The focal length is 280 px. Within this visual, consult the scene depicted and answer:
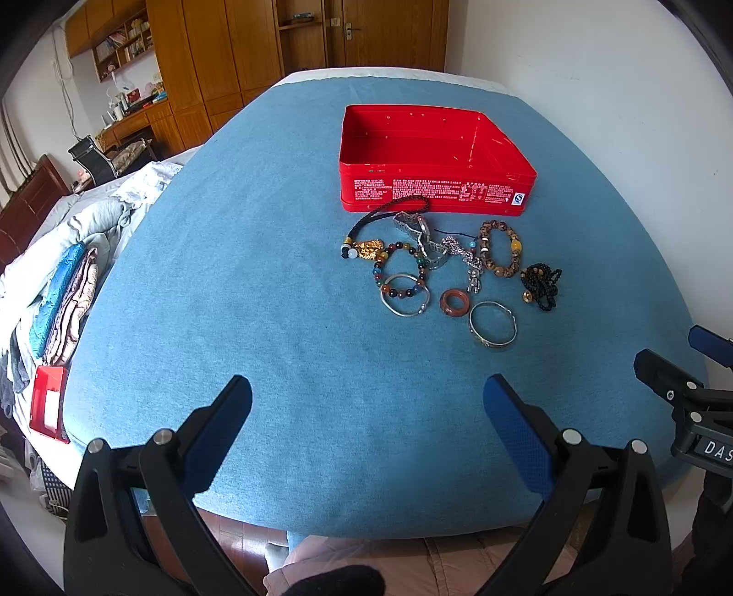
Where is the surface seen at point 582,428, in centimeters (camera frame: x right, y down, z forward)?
(19.5, 11.6, 17.9)

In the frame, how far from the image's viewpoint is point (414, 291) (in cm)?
26.0

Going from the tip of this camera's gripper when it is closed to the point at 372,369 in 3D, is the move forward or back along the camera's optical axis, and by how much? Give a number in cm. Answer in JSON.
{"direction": "forward", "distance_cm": 9.1}

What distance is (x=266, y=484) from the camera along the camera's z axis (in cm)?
17.2

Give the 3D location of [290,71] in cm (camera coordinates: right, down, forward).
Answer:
(-62.5, -186.0, 164.9)

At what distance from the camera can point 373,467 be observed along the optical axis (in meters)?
0.180

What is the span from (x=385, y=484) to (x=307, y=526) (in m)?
0.068

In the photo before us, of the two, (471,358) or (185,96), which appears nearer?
(471,358)

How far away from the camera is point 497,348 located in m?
0.229

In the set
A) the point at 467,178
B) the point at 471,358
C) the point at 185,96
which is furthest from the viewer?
the point at 185,96

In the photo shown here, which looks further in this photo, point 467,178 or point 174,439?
point 467,178

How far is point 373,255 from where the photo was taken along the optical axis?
284mm

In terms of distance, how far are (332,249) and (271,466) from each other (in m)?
0.219

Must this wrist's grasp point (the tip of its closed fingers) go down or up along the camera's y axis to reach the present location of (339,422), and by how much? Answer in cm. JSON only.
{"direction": "down", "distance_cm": 5.7}

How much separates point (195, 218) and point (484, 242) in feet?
1.279

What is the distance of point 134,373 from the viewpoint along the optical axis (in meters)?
0.213

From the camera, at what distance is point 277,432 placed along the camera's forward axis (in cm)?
19.4

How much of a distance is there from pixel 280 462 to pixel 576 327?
307mm

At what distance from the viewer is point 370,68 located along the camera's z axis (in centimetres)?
92.1

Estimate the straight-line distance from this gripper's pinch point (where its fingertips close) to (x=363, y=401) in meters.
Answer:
0.089

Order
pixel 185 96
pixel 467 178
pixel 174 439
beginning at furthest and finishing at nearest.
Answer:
pixel 185 96
pixel 467 178
pixel 174 439

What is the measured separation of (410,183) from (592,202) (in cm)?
38.0

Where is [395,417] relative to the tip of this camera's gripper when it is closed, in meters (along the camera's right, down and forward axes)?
(0.022, 0.054, 0.070)

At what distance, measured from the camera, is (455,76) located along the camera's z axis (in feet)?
2.957

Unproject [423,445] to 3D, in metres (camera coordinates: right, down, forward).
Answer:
(0.042, 0.108, 0.188)

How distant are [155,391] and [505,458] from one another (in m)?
0.317

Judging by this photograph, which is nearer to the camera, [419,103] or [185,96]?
[419,103]
